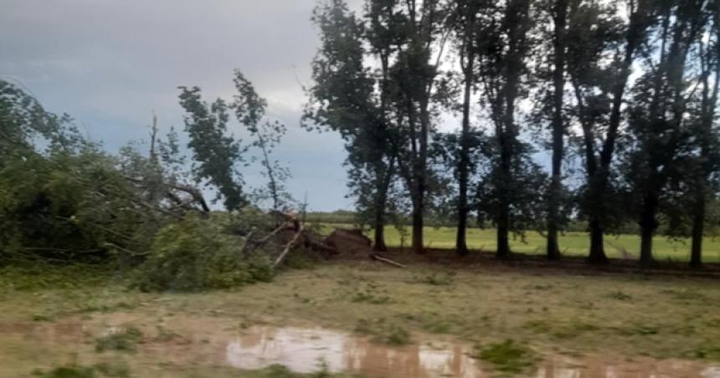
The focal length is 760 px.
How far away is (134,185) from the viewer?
1507 cm

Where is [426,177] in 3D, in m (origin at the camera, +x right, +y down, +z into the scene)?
(1.77, -0.30, 20.27)

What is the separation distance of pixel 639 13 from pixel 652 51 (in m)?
1.05

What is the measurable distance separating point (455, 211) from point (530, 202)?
88.1 inches

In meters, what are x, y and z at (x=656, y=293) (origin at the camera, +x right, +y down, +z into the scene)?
(5.40, 1.90, 13.89)

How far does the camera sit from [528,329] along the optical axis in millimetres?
9320

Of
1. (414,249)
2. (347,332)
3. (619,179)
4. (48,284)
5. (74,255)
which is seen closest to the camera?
(347,332)

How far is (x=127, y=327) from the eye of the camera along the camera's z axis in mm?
8961

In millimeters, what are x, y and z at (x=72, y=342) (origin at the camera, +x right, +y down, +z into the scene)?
(-3050, 1630, 8094)

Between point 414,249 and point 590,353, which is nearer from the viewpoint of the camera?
point 590,353

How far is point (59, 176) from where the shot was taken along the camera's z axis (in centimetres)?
1403

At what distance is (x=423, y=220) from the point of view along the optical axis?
21141mm

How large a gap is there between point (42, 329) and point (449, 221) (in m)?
13.4

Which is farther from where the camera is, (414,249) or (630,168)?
(414,249)

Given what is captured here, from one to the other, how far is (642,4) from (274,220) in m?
10.3

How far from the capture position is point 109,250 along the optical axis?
15.0 m

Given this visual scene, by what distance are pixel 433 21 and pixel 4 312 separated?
47.2 feet

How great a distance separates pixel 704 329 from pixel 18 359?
25.8ft

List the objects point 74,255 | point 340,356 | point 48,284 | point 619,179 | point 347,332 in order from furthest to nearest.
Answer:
point 619,179 → point 74,255 → point 48,284 → point 347,332 → point 340,356

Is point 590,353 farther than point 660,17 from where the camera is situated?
No

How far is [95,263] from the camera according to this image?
1535 centimetres

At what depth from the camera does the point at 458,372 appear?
23.3 feet

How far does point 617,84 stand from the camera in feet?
61.8
